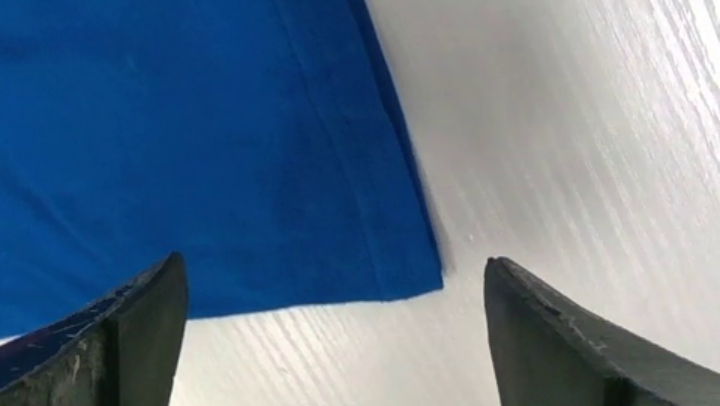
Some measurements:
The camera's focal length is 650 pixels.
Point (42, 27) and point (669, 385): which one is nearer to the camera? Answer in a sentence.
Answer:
That would be point (669, 385).
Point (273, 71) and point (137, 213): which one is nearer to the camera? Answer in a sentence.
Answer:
That would be point (273, 71).
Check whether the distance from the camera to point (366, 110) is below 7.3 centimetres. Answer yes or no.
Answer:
No
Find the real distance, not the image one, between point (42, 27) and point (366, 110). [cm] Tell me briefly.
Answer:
Roughly 10.4 centimetres.
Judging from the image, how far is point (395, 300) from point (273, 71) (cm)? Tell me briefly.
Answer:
7.5 centimetres
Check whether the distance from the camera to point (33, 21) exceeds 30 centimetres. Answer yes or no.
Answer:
No
